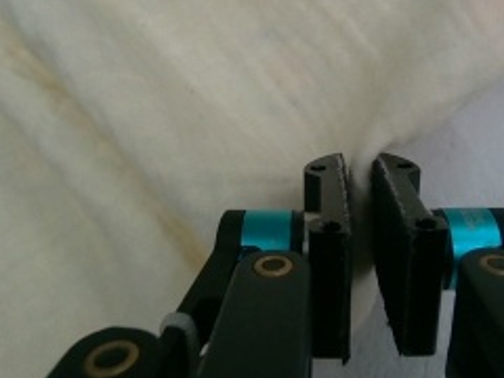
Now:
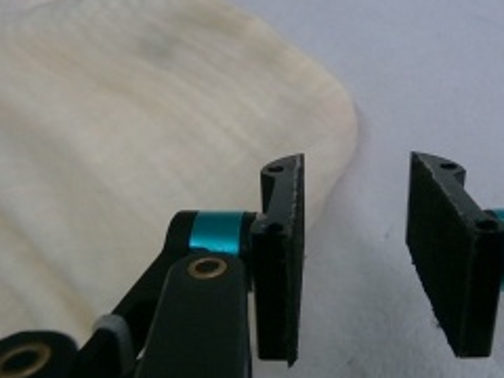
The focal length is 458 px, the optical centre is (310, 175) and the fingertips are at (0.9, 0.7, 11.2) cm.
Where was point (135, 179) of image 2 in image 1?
[227, 83]
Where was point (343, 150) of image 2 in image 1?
[478, 68]
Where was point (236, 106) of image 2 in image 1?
out of view
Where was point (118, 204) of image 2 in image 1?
[208, 112]
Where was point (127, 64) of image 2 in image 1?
out of view
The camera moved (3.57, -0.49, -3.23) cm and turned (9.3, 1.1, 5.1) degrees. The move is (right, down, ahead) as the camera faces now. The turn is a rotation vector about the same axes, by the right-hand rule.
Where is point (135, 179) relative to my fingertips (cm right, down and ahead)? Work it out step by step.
In image 1: (227, 83)
Lens distortion: small
With the camera's turn undone = (227, 83) rotated by (-9.3, -1.1, -5.1) degrees = (215, 166)
Shift in x = 215 − 135 = 80 px
Pixels from centre = 215 − 310 = -95 px
Depth = (focal length × move right − pixels from centre × move ahead) / shift = (458 × 3.57 − (-95) × (-3.23)) / 80 = (1635.06 − 306.85) / 80 = 1328.21 / 80 = 16.6 cm
Right of the camera = (x − centre x) × depth / focal length = (135 − 310) × 16.6 / 458 = -6.3 cm
Down from the camera = (y − centre y) × depth / focal length = (179 − 175) × 16.6 / 458 = 0.1 cm
From the fingertips = (right, down, depth) − fingertips = (-6.3, 0.1, 16.6) − (0.9, 0.7, 11.2) = (-7.2, -0.6, 5.4) cm
Is that point where the fingertips would close? no
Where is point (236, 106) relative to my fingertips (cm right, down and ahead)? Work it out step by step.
In image 1: out of view, so can't triangulate
Depth ≈ 17.9 cm
Right of the camera = (x − centre x) × depth / focal length = (236 − 310) × 17.9 / 458 = -2.9 cm
Down from the camera = (y − centre y) × depth / focal length = (106 − 175) × 17.9 / 458 = -2.7 cm
From the fingertips = (right, down, depth) − fingertips = (-2.9, -2.7, 17.9) − (0.9, 0.7, 11.2) = (-3.8, -3.4, 6.7) cm
Is that point where the fingertips would close? no
